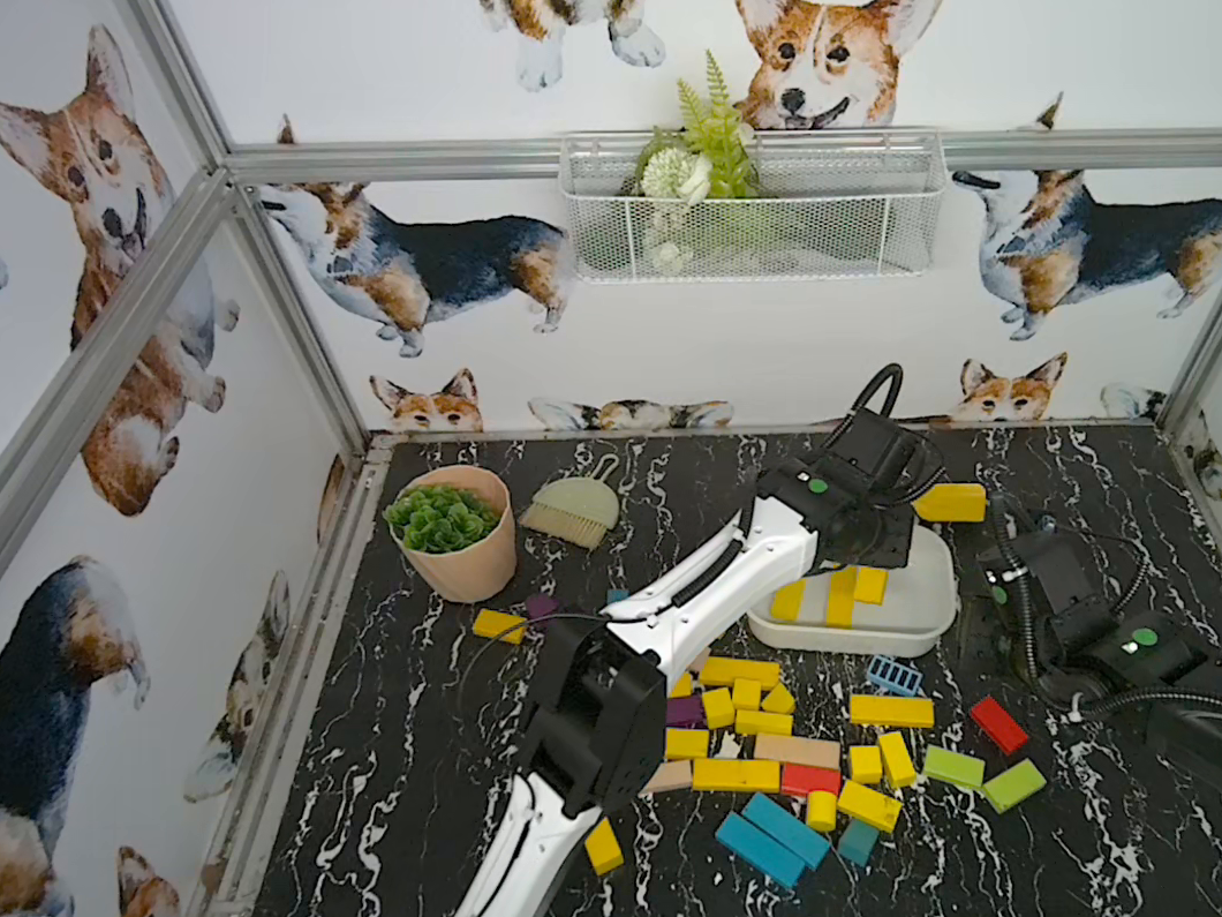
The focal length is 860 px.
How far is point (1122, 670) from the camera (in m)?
0.562
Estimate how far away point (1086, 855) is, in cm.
86.2
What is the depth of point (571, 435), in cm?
127.0
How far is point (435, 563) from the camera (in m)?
0.971
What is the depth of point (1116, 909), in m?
0.828
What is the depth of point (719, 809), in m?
0.889
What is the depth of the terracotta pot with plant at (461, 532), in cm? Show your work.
Real size ≈ 13.3 cm
Endpoints: (411, 566), (511, 499)
Size in the image = √((511 - 411)² + (566 - 499)²) = 120 px
Depth = focal length × real size / size in the image = 860 × 13.3 / 120 = 95.3 cm
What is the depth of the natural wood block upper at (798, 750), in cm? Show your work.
Real size ≈ 9.2 cm
Endpoints: (755, 745), (841, 756)
Size in the image = √((841 - 755)² + (756 - 745)²) = 87 px
Depth = focal length × real size / size in the image = 860 × 9.2 / 87 = 90.9 cm
